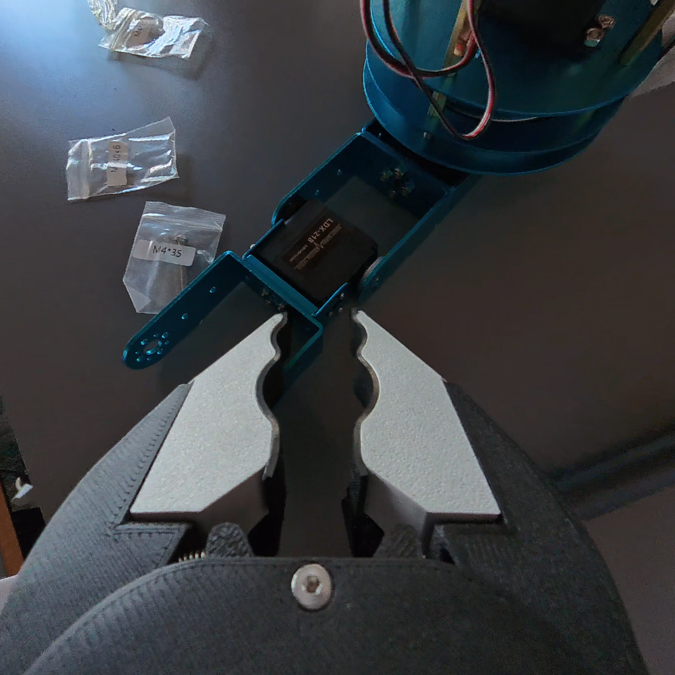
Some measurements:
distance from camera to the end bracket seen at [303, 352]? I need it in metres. I'd estimate 0.138 metres.
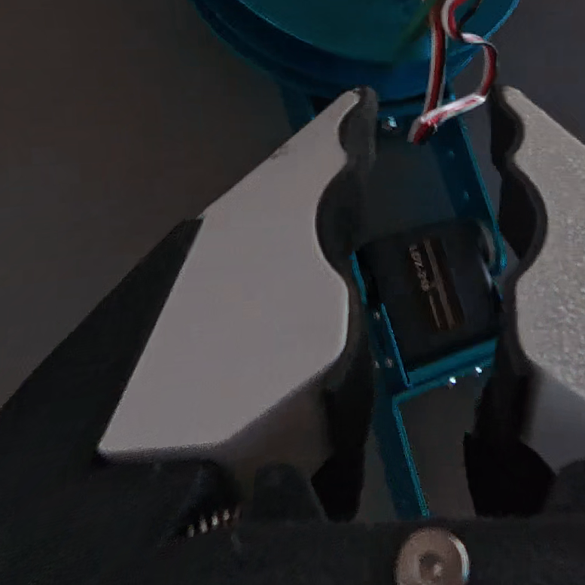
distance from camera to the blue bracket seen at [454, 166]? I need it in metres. I'd estimate 0.220 metres.
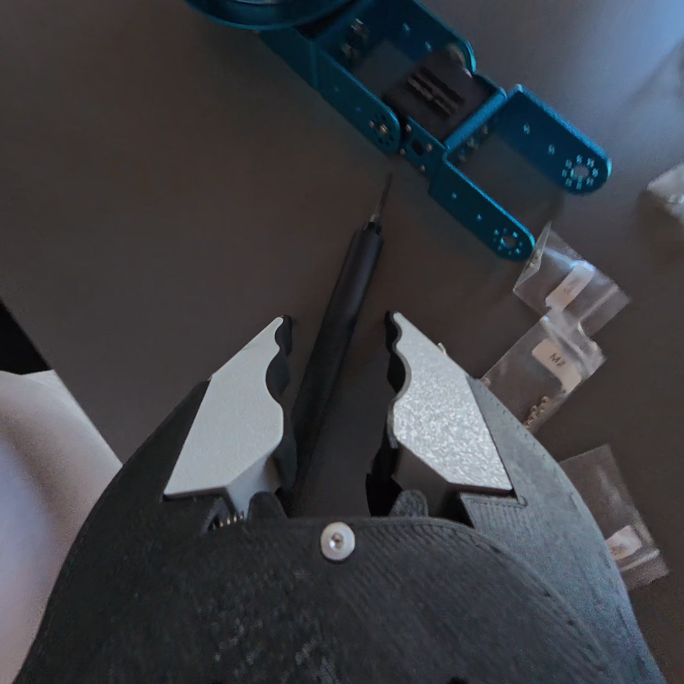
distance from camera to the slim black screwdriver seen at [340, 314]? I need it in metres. I'd estimate 0.146 metres.
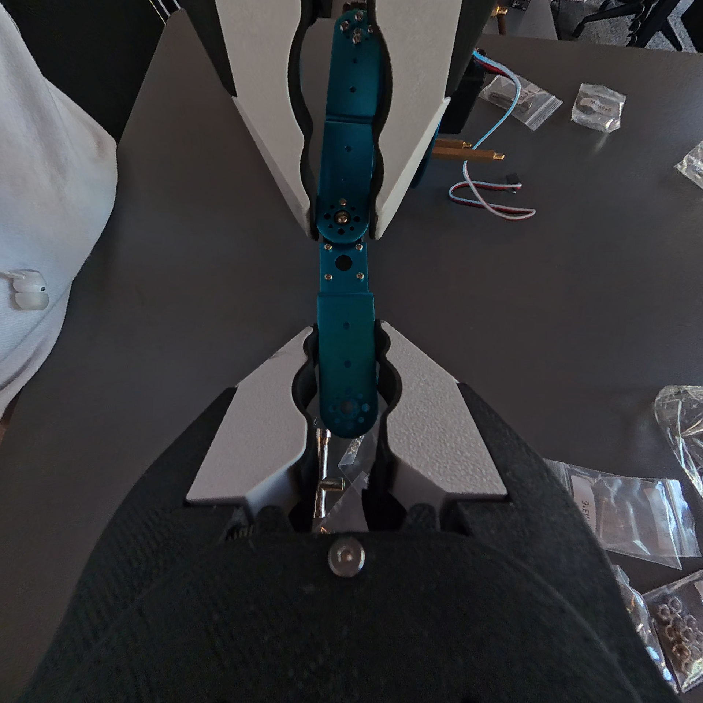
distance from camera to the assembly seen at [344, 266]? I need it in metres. I'd estimate 0.141 metres.
